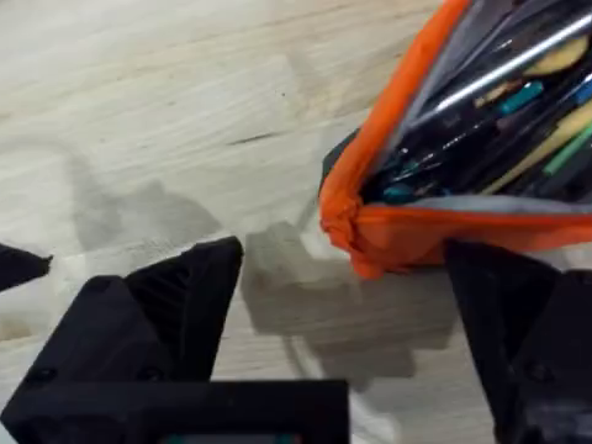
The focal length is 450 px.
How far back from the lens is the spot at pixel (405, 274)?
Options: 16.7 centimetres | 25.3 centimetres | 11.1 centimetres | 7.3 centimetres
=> 25.3 centimetres
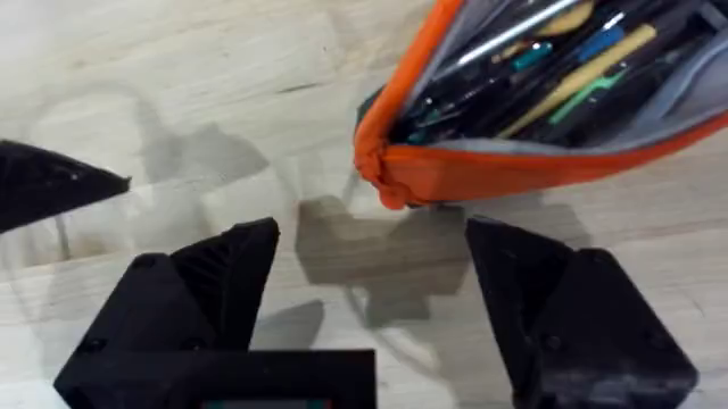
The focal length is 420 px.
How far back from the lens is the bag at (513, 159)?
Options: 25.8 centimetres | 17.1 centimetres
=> 17.1 centimetres
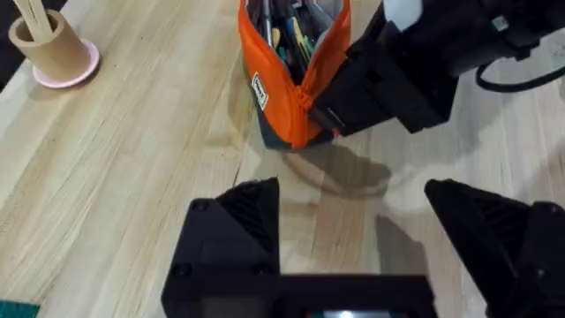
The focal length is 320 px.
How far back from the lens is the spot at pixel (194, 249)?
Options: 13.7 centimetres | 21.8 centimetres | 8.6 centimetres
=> 13.7 centimetres
